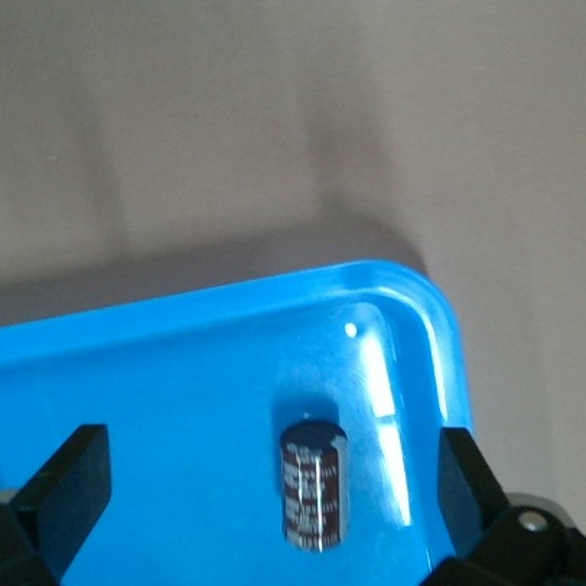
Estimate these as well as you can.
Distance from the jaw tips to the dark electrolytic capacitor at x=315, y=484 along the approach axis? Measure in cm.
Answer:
6.4 cm
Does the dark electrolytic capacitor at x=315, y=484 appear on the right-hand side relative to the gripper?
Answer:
yes
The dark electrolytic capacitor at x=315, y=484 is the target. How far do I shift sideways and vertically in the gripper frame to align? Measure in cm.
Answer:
right: 1.3 cm and down: 4.3 cm
